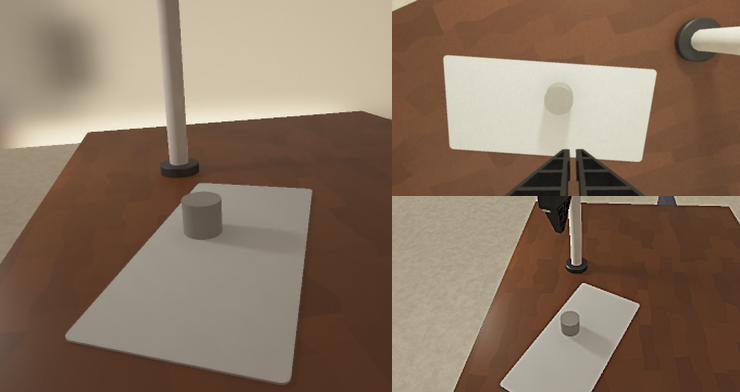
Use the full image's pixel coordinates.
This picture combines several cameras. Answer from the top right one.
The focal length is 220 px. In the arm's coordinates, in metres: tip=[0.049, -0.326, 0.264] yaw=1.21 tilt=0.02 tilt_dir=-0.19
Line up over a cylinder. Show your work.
Cylinder: pixel (558, 98)
Where the gripper would land: (571, 81)
Offset right in the picture ~ -0.026 m
Offset up in the picture ~ -0.027 m
Picture right, in the arm's axes = (cos(yaw), sin(yaw)) = (cos(1.21), sin(1.21)) = (0.353, 0.936)
Picture up, in the arm's axes = (-sin(yaw), cos(yaw)) = (-0.936, 0.353)
Move = offset right * picture right + offset up * picture up = -0.026 * (0.353, 0.936) + (-0.027) * (-0.936, 0.353) = (0.016, -0.034) m
Target = tip + move = (0.049, -0.326) + (0.016, -0.034) = (0.065, -0.360) m
Distance to move = sqrt(0.016**2 + (-0.034)**2) = 0.038 m
Lined up before moving (within 0.02 m)? 0.038 >= 0.02, so no
